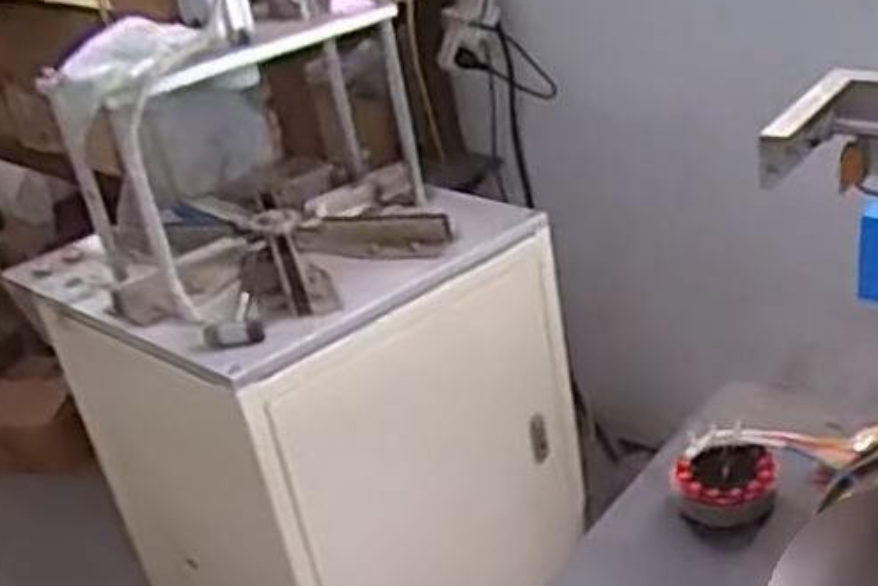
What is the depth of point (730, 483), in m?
0.953
